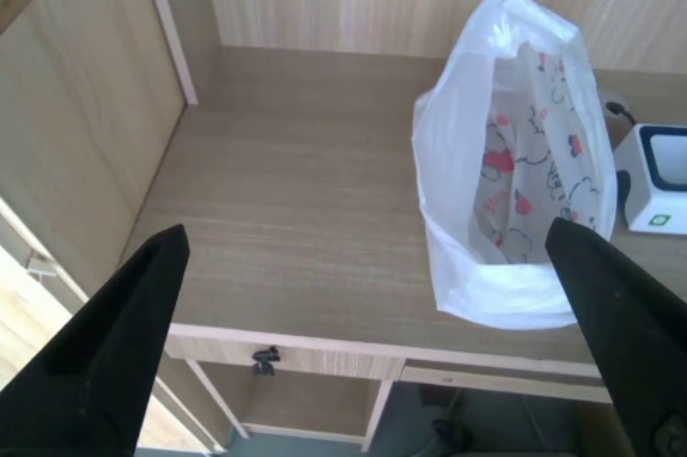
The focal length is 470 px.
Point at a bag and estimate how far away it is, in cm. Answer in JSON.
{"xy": [511, 144], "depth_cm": 56.6}
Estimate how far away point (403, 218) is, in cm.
52.2
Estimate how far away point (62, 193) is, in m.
0.386
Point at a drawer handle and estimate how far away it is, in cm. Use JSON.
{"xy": [263, 356], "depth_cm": 48.0}
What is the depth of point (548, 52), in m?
0.516
